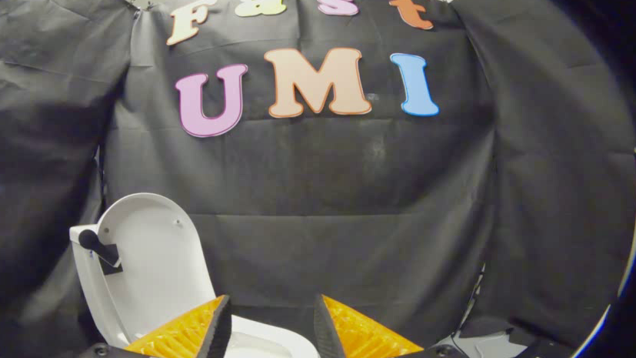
- Compute the depth of the spot at (217, 107) in camera coordinates. Use a full sentence.
- From the viewpoint of this photo, the spot at (217, 107) is 32.3 in away.
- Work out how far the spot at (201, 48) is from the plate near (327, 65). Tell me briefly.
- I don't see a plate.
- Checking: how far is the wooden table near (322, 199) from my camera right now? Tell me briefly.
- I can't spot any wooden table.
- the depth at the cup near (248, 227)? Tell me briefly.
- I can't spot any cup.
